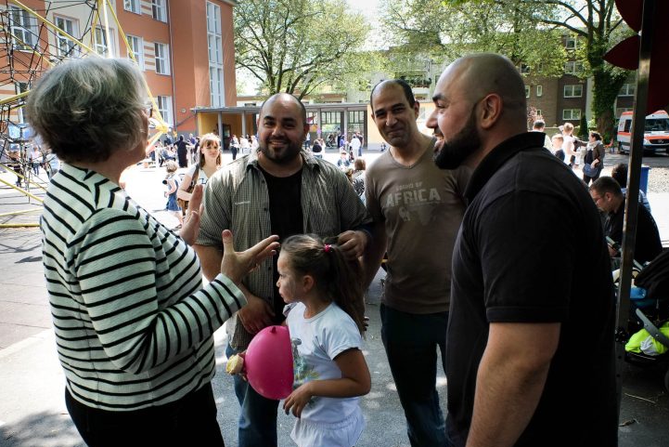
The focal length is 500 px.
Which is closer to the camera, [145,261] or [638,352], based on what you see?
[145,261]

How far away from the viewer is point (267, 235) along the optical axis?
2.64 metres

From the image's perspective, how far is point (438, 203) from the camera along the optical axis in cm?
269

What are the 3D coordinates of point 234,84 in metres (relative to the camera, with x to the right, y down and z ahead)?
(-8.62, -11.99, 43.53)

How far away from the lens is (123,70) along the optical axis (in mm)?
1523

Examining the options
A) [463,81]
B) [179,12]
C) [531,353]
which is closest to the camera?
[531,353]

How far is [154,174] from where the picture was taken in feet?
76.9

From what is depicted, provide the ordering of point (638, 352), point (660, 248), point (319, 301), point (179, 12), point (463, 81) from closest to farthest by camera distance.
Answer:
1. point (463, 81)
2. point (319, 301)
3. point (638, 352)
4. point (660, 248)
5. point (179, 12)

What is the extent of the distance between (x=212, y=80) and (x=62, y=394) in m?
39.8

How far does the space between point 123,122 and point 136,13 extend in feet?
122

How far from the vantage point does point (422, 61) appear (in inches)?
1571

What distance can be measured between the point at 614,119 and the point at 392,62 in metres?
16.9

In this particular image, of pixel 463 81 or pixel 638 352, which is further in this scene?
pixel 638 352

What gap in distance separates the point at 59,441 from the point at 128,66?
2.80 meters

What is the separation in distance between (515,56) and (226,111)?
20.7m

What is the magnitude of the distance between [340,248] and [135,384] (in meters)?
1.15

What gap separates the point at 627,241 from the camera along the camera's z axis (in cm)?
273

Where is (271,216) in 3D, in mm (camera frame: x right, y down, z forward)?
(-330, -39, 2651)

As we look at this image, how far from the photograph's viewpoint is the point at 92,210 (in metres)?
1.38

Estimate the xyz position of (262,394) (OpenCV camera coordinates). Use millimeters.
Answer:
(-333, 787, 2334)

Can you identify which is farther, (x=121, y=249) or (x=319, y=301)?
(x=319, y=301)

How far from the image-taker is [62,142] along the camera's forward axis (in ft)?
4.71

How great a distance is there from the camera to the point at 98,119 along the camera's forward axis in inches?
56.6
